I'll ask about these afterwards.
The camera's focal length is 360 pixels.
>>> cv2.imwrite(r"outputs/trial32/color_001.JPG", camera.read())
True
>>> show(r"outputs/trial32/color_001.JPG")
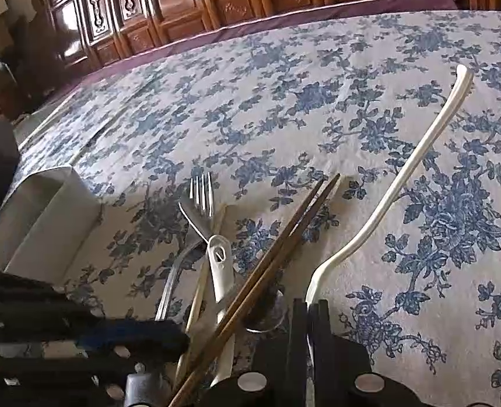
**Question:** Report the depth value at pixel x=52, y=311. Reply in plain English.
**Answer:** Roughly 15.2 cm.

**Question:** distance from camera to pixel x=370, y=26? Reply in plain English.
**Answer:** Close to 48.1 cm.

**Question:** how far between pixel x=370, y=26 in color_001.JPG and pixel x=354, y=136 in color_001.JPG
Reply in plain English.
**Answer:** Just about 30.2 cm.

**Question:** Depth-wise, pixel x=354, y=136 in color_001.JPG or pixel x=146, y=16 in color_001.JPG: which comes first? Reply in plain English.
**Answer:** That's pixel x=354, y=136 in color_001.JPG.

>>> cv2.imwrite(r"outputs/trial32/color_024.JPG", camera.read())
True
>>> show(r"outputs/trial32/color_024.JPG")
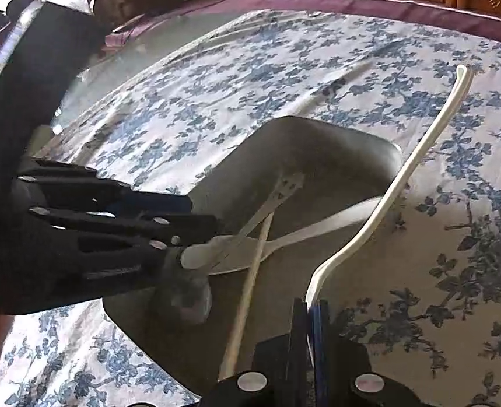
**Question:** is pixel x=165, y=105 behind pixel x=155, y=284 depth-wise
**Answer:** Yes

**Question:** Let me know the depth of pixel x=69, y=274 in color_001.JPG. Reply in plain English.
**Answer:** It's 29.8 cm away.

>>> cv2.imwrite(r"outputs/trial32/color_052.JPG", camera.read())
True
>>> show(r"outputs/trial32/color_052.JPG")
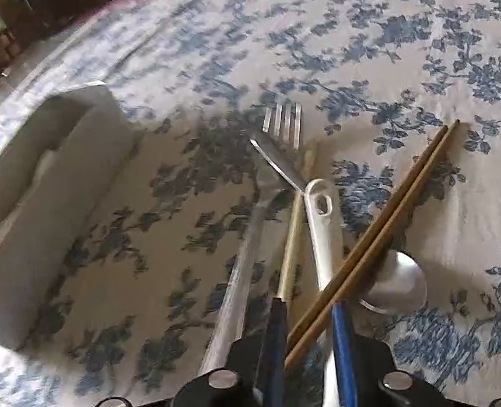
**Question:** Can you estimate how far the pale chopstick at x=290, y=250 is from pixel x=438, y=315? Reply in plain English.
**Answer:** I get 7.8 cm.

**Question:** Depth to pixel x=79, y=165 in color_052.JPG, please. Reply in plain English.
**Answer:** Around 23.4 cm.

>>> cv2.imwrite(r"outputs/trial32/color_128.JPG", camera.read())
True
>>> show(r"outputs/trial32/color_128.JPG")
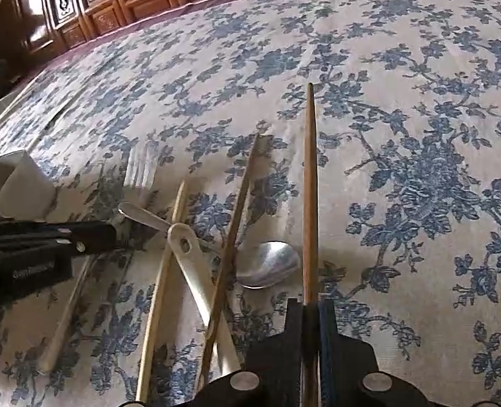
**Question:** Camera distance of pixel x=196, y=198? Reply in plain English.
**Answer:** Roughly 24.1 cm.

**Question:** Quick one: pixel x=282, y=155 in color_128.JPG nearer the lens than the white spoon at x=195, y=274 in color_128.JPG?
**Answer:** No

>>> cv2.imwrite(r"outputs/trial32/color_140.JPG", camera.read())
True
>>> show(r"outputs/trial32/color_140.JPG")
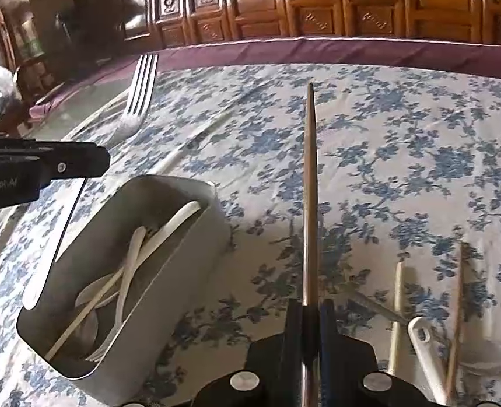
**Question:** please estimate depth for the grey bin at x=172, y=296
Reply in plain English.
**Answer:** Looks like 27.2 cm.

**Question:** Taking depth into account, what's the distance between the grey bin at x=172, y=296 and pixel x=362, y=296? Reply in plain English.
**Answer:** Somewhere around 14.9 cm.

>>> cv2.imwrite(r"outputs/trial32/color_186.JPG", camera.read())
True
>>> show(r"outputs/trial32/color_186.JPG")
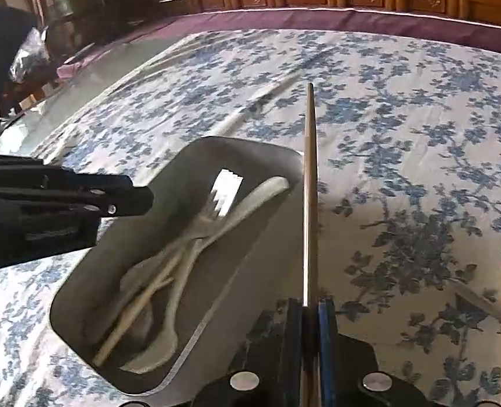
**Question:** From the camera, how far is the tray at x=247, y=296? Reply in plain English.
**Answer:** 22.0 cm, roughly.

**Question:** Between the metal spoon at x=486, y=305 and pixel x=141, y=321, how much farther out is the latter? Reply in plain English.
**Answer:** Roughly 5.6 cm.

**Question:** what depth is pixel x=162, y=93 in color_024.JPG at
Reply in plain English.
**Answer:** That's 52.2 cm.

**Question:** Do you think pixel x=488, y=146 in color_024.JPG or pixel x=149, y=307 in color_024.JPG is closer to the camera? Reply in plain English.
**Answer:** Pixel x=149, y=307 in color_024.JPG sits closer.

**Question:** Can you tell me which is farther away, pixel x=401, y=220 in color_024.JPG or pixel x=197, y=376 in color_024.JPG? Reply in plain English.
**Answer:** Farther: pixel x=401, y=220 in color_024.JPG

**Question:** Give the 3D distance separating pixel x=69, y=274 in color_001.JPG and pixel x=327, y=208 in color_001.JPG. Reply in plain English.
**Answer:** About 23.6 cm.

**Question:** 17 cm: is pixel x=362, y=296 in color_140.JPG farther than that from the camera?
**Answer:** Yes

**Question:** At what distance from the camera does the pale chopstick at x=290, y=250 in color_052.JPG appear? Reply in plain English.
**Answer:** I'd say 17.6 cm.

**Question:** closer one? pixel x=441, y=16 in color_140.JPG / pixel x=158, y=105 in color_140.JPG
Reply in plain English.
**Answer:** That would be pixel x=158, y=105 in color_140.JPG.

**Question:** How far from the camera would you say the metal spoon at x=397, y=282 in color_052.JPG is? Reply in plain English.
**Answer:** Roughly 14.5 cm from the viewpoint.

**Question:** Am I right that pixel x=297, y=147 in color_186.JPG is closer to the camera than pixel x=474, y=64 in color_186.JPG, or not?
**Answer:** Yes

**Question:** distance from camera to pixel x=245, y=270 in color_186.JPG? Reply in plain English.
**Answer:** Close to 21.0 cm.

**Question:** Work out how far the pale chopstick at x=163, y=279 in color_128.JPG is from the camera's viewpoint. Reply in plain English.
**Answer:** 20.3 cm.

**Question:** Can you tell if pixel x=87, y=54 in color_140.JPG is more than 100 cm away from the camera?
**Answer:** Yes

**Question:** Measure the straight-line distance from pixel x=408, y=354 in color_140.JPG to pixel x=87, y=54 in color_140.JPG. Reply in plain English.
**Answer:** Around 200.3 cm, point to point.

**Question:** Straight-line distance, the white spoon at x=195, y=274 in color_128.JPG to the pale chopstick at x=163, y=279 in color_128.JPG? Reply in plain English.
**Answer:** Estimated: 2.5 cm.

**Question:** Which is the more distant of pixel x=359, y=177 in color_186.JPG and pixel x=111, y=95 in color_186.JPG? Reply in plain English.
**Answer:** It would be pixel x=111, y=95 in color_186.JPG.

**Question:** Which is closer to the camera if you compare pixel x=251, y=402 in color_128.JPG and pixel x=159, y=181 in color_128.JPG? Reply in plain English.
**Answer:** It's pixel x=251, y=402 in color_128.JPG.

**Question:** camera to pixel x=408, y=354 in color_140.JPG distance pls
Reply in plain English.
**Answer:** Close to 21.5 cm.

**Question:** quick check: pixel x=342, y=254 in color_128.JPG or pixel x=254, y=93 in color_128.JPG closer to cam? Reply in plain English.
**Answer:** Pixel x=342, y=254 in color_128.JPG is closer.

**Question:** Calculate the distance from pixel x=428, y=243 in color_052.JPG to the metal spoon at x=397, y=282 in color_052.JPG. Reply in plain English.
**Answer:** roughly 2.7 cm

